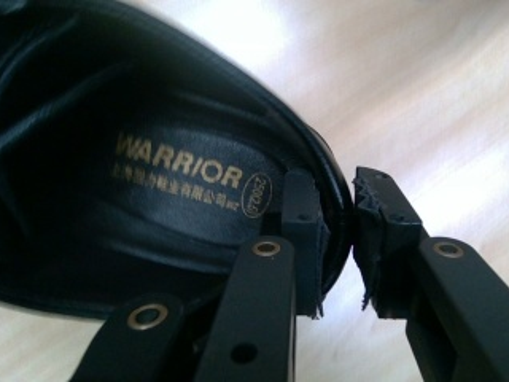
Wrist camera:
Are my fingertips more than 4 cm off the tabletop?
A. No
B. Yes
B
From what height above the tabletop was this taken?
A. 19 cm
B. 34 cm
A
